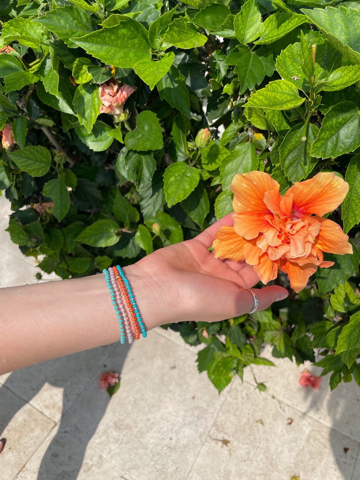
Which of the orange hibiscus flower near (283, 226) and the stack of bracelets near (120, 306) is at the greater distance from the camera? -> The stack of bracelets, I'd say.
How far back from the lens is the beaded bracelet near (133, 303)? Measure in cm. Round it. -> Looks like 44 cm.
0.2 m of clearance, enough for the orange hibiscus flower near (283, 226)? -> yes
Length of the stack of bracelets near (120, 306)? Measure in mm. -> That's around 68 mm.
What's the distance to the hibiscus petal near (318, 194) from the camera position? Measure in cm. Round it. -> 35 cm or so.
